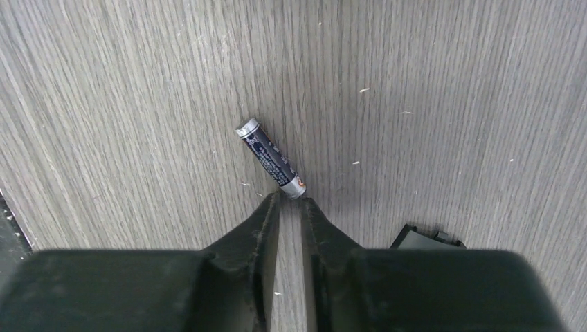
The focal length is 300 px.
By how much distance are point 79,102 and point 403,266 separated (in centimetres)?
14.5

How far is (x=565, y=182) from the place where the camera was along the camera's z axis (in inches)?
6.11

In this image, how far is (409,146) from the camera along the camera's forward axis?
14.2 cm

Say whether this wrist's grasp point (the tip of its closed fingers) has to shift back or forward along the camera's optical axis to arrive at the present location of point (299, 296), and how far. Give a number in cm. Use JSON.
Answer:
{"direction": "forward", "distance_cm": 3.3}

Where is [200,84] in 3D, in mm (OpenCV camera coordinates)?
(-40, -35, 126)

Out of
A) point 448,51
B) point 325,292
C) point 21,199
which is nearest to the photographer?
point 325,292

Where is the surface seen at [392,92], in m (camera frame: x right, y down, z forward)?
(0.042, -0.033, 0.131)

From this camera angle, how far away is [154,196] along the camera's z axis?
14.8 cm

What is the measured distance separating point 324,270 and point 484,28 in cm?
12.8

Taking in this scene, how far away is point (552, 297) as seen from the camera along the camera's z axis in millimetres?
193

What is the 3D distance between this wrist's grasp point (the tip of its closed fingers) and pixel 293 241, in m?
0.027

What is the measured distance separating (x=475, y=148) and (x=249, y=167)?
110 mm

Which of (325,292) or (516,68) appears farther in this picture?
(516,68)

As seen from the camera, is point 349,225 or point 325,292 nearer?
point 325,292

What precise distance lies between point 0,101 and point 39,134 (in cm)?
1.8

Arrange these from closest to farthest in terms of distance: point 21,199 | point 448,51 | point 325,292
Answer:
point 325,292 < point 448,51 < point 21,199

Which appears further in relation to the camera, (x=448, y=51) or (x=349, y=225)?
(x=349, y=225)

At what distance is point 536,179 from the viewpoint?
153 millimetres

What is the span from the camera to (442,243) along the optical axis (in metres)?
0.159

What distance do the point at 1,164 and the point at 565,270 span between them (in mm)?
313

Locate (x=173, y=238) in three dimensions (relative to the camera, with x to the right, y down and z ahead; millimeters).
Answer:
(-65, 38, 159)

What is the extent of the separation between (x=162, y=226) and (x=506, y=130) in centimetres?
17.7

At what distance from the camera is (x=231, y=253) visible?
0.247 ft

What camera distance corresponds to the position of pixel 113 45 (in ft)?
0.386

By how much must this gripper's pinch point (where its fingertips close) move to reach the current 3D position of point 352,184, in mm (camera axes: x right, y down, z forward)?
(32, -8, 0)

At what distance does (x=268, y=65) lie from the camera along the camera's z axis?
124 millimetres

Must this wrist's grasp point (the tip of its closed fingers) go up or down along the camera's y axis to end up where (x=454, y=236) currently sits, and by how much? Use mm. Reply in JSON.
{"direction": "down", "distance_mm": 23}
